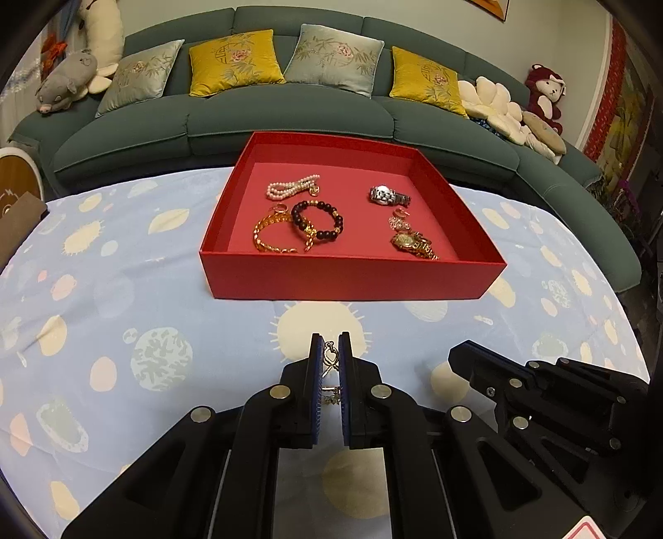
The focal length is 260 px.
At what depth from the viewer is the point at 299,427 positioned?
69mm

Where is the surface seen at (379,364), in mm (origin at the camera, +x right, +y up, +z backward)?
(32, -58, -168)

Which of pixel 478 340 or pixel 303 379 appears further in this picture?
pixel 478 340

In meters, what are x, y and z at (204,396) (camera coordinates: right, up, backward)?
(-0.081, -0.073, -0.134)

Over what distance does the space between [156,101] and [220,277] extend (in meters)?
1.091

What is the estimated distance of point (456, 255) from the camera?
0.847 ft

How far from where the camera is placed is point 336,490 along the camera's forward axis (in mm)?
109

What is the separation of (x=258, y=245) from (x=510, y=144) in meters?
1.421

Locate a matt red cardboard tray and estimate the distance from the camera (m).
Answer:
(352, 277), 0.177 m

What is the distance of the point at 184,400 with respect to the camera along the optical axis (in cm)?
12.9

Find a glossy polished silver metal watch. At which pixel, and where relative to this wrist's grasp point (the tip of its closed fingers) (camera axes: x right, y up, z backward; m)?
(388,195), offset (0.066, 0.136, -0.163)

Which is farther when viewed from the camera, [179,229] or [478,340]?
[179,229]

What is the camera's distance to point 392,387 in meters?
0.081

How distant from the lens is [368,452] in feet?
0.417

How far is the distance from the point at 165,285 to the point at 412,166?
356mm

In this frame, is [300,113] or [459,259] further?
[300,113]

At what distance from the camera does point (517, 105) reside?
1123 mm

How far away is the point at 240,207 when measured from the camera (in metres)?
0.255

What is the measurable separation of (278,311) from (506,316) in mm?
215
